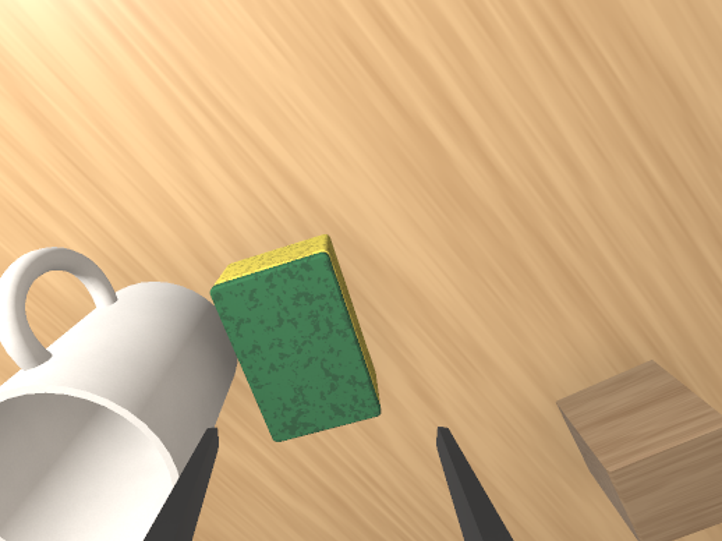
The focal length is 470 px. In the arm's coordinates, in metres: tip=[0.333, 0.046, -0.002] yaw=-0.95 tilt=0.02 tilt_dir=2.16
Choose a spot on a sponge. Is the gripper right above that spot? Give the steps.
Sponge: pixel (298, 339)
Where the gripper would land: (330, 346)
Offset right in the image ≈ -0.015 m
Offset up in the image ≈ 0.003 m
Image right, in the arm's axes = (cos(yaw), sin(yaw)) = (cos(-0.95), sin(-0.95)) = (0.582, -0.813)
Image up, in the arm's axes = (-sin(yaw), cos(yaw)) = (0.813, 0.582)
Move = offset right × image right + offset up × image up = -0.015 × (0.582, -0.813) + 0.003 × (0.813, 0.582) = (-0.006, 0.014) m
New position = tip + move = (0.333, 0.046) + (-0.006, 0.014) = (0.327, 0.060) m
Length of the move = √((-0.006)² + 0.014²) = 0.015 m
Lined up (within 0.02 m)? 0.015 < 0.02, so yes
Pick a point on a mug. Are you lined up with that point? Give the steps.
Mug: pixel (80, 451)
Where the gripper would land: (330, 346)
Offset right in the image ≈ -0.120 m
Offset up in the image ≈ -0.052 m
Image right, in the arm's axes = (cos(yaw), sin(yaw)) = (cos(-0.95), sin(-0.95)) = (0.582, -0.813)
Image up, in the arm's axes = (-sin(yaw), cos(yaw)) = (0.813, 0.582)
Move = offset right × image right + offset up × image up = -0.120 × (0.582, -0.813) + (-0.052) × (0.813, 0.582) = (-0.112, 0.067) m
New position = tip + move = (0.333, 0.046) + (-0.112, 0.067) = (0.221, 0.113) m
Length of the move = √((-0.112)² + 0.067²) = 0.131 m
Lined up (within 0.02 m)? 0.131 ≥ 0.02, so no
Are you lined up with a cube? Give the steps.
Cube: pixel (659, 453)
Where the gripper would land: (330, 346)
Offset right in the image ≈ 0.145 m
Offset up in the image ≈ -0.043 m
Image right, in the arm's axes = (cos(yaw), sin(yaw)) = (cos(-0.95), sin(-0.95)) = (0.582, -0.813)
Image up, in the arm's axes = (-sin(yaw), cos(yaw)) = (0.813, 0.582)
Move = offset right × image right + offset up × image up = 0.145 × (0.582, -0.813) + (-0.043) × (0.813, 0.582) = (0.049, -0.143) m
New position = tip + move = (0.333, 0.046) + (0.049, -0.143) = (0.382, -0.097) m
Length of the move = √(0.049² + (-0.143)²) = 0.151 m
Lined up (within 0.02 m)? 0.151 ≥ 0.02, so no
